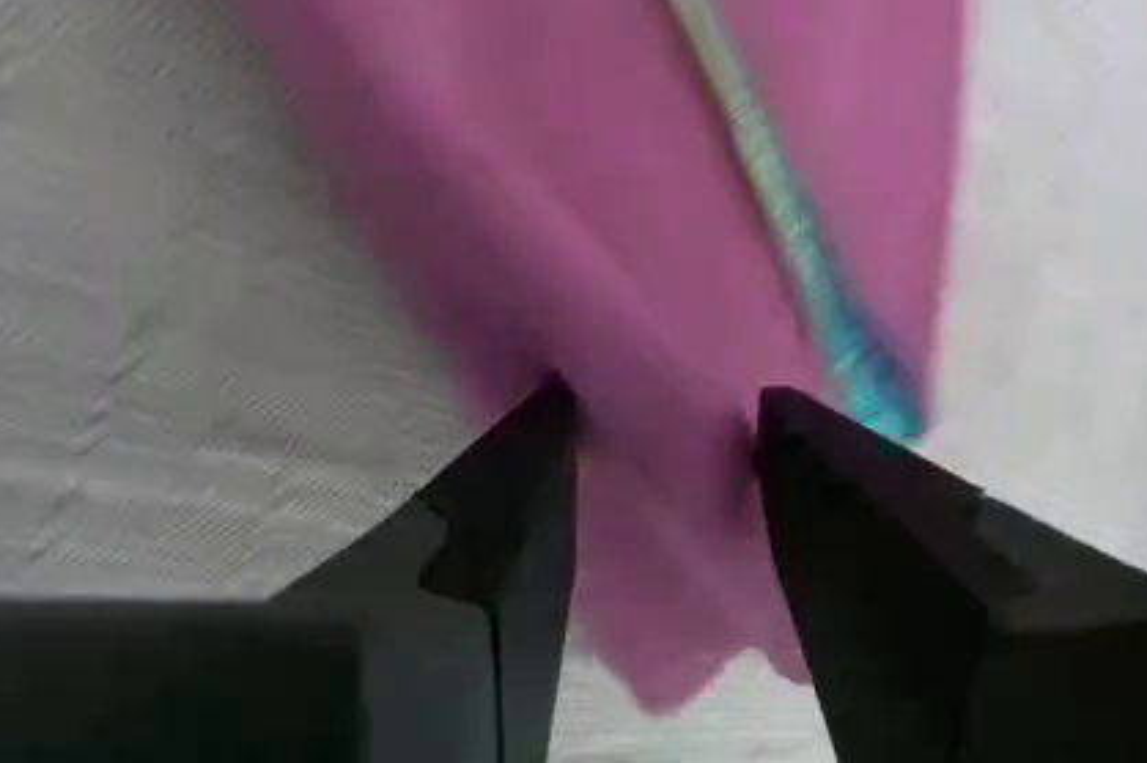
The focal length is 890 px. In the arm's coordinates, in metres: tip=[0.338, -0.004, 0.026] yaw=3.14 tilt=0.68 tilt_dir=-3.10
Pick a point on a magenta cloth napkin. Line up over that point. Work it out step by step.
Magenta cloth napkin: at (456, 9)
Going straight down, the gripper lands at: (618, 400)
Gap right in the image ≈ -0.012 m
Gap up in the image ≈ 0.050 m
Image right, in the arm's axes = (cos(yaw), sin(yaw)) = (cos(3.14), sin(3.14)) = (-1.000, 0.002)
Image up, in the arm's axes = (-sin(yaw), cos(yaw)) = (-0.002, -1.000)
Move = gap right * image right + gap up * image up = -0.012 * (-1.000, 0.002) + 0.050 * (-0.002, -1.000) = (0.012, -0.050) m
Goal = tip + move = (0.338, -0.004) + (0.012, -0.050) = (0.350, -0.054) m
Length of the move = sqrt(0.012^2 + (-0.050)^2) = 0.051 m
Lined up already (within 0.02 m)? 0.051 >= 0.02, so no
